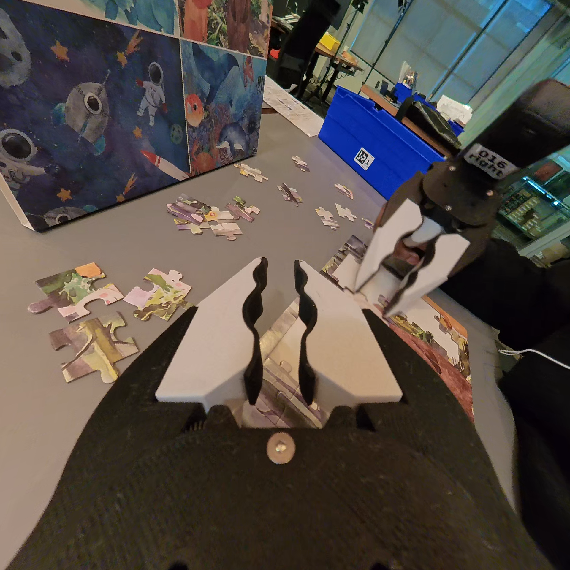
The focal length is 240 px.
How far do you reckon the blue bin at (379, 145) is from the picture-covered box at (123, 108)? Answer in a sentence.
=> My estimate is 48.4 cm.
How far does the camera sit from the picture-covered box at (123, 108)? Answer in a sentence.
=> I'd say 17.6 cm.
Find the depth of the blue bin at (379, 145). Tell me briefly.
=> 50.2 cm from the camera.
